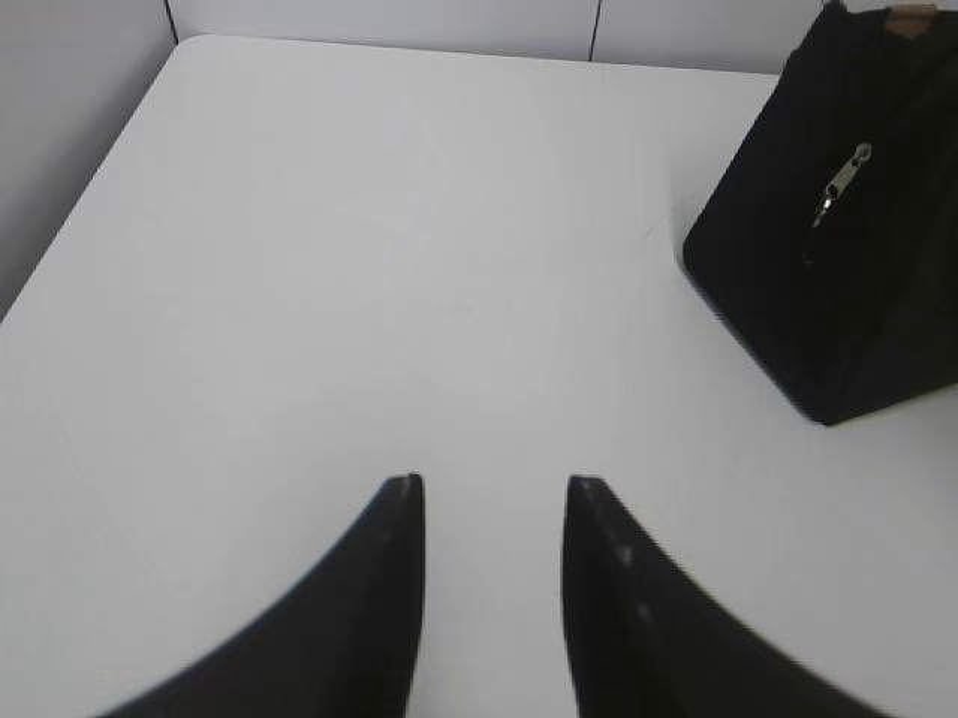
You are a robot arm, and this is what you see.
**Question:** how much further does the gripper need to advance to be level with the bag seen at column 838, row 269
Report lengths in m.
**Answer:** 0.257

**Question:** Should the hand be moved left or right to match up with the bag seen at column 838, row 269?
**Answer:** right

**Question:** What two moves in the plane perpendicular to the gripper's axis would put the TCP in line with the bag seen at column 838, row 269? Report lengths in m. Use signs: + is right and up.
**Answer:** [0.173, -0.025]

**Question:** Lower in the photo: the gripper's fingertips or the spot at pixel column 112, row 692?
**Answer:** the spot at pixel column 112, row 692

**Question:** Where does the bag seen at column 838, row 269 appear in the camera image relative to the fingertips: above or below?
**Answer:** above

